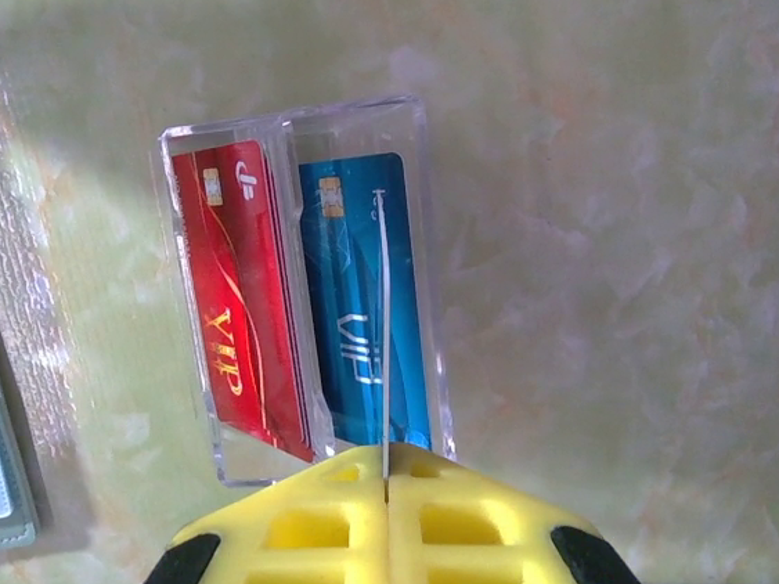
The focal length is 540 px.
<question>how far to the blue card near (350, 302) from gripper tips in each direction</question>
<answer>0.3 inches to the left, 0.2 inches up, 2.0 inches forward</answer>
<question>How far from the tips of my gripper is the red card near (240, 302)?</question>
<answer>3.2 inches</answer>
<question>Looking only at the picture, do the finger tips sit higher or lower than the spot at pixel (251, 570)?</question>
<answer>higher</answer>
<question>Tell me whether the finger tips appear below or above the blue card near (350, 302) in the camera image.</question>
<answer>below</answer>
